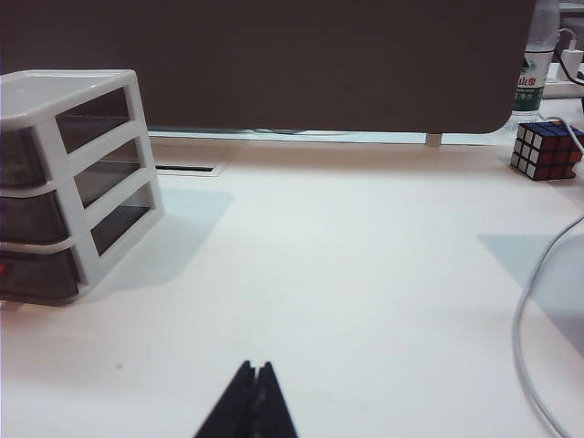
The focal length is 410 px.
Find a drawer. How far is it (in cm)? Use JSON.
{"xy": [74, 182], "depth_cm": 32.7}
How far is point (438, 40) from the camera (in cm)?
55.0
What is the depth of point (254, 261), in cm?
39.8
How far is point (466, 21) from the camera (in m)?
0.533
